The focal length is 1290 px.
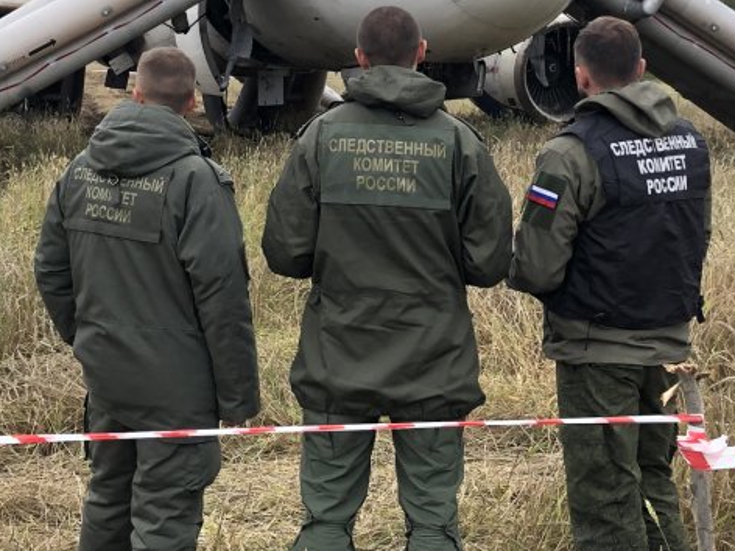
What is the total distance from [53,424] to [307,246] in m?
1.97

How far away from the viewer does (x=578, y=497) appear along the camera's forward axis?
3381 mm

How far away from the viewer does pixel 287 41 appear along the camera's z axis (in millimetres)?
11924

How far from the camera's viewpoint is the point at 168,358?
3.46m

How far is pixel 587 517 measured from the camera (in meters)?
3.37

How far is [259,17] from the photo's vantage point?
11992 millimetres

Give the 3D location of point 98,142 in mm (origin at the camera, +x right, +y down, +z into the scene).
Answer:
(-724, -359, 3438)

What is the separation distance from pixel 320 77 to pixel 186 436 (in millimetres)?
11276

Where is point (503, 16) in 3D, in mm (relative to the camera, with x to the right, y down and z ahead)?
(1046, -1994, 9819)

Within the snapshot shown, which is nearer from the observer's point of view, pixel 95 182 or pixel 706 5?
pixel 95 182

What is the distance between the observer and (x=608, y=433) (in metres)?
3.33

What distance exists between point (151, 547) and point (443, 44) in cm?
738

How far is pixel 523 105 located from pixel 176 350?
13.6 meters

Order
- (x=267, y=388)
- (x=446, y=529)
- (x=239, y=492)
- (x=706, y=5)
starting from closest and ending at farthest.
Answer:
(x=446, y=529) < (x=239, y=492) < (x=267, y=388) < (x=706, y=5)

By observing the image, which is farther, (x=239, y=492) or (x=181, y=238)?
(x=239, y=492)

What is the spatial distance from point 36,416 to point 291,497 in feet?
3.87

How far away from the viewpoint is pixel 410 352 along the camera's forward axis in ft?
10.9

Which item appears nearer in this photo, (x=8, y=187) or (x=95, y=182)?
(x=95, y=182)

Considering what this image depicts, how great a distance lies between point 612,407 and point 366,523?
1146 millimetres

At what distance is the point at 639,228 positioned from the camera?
3.37 metres

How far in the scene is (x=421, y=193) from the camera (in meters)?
3.33

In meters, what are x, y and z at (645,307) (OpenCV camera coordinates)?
(0.72, 0.08, 3.37)

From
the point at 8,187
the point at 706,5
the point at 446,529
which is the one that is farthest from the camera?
the point at 706,5
